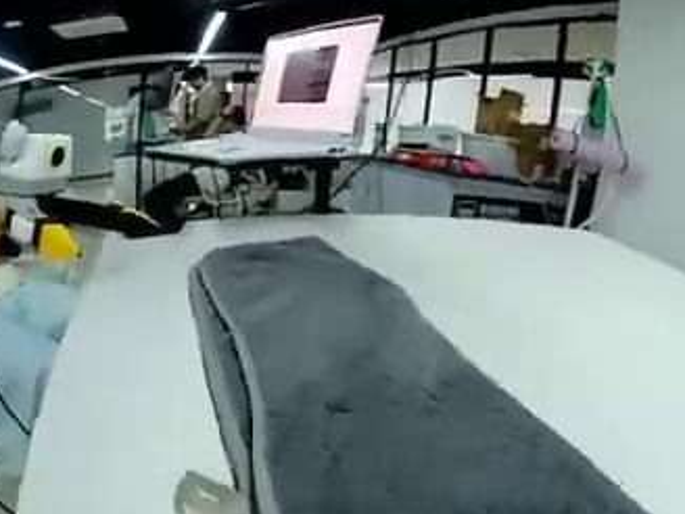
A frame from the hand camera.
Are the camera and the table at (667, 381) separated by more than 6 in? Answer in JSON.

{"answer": true}

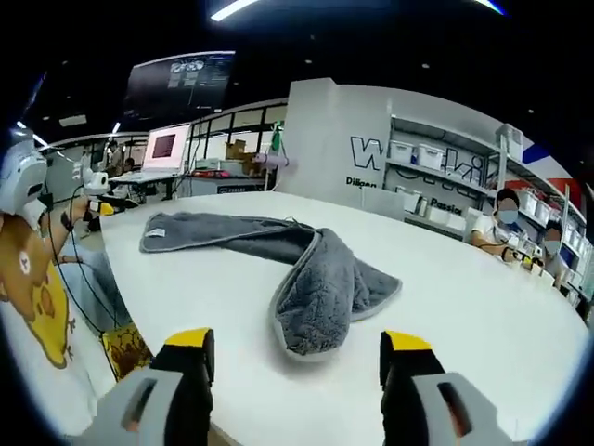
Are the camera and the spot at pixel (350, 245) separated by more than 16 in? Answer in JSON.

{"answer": true}

